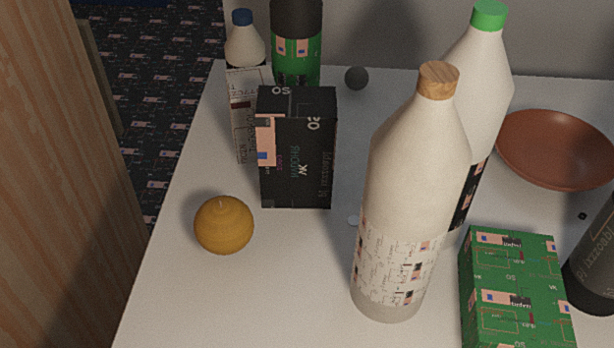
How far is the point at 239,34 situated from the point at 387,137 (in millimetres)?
387

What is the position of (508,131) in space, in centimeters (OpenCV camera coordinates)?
(31.2, -6.6, 78.7)

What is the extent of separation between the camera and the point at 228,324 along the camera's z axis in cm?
57.1

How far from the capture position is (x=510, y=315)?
514 millimetres

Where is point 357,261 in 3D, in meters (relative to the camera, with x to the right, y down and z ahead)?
(0.054, 0.094, 0.542)

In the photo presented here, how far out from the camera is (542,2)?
98.6 cm

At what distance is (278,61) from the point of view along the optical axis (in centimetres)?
75.3

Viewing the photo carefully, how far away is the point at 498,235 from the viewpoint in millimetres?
585

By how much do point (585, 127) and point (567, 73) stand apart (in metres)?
0.37

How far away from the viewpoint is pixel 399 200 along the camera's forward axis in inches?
16.90

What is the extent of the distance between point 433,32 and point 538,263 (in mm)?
626

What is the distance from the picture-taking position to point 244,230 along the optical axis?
1.980 ft

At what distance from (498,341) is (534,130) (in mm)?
421

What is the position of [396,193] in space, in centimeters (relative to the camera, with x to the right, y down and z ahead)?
(7.5, 1.6, 42.6)

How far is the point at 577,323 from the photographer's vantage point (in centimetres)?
57.9

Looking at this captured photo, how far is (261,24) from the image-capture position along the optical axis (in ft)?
3.49

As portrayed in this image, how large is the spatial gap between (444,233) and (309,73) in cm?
37.5
